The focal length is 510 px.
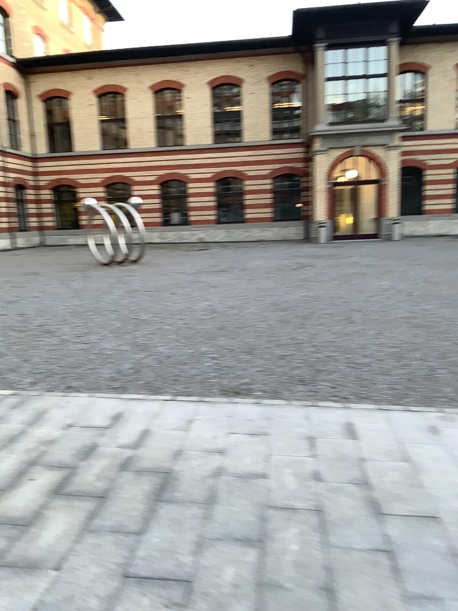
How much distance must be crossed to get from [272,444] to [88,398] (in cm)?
174

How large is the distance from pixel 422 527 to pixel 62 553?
5.72 ft

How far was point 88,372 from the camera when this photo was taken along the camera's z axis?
497cm

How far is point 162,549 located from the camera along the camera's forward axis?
2.37m

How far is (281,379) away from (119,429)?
173 centimetres

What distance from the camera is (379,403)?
4.26 meters

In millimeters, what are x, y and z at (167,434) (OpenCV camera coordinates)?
(-435, 967, 3611)

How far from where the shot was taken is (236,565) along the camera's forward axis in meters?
2.26

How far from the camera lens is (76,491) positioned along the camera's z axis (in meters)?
2.86

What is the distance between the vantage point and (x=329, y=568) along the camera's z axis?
2234 millimetres

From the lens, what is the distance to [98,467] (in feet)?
10.2

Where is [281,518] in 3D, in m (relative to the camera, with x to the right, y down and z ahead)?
(0.28, 1.13, 2.61)

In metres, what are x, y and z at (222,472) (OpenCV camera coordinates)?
(-0.04, 1.05, 3.07)

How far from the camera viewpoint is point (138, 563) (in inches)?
89.4

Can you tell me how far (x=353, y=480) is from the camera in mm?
2971

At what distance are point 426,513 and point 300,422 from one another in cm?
130
